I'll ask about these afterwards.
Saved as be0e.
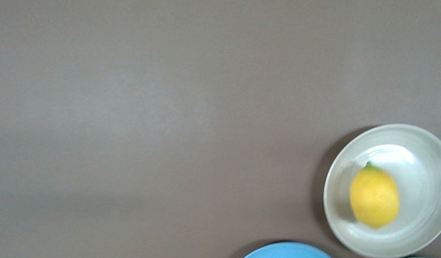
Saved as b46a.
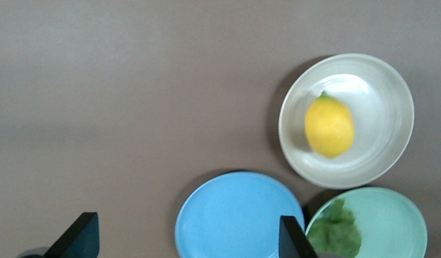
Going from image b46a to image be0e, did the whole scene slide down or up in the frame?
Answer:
Down.
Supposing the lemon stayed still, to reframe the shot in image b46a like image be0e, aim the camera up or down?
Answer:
Up.
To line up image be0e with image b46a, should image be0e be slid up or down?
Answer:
Up.
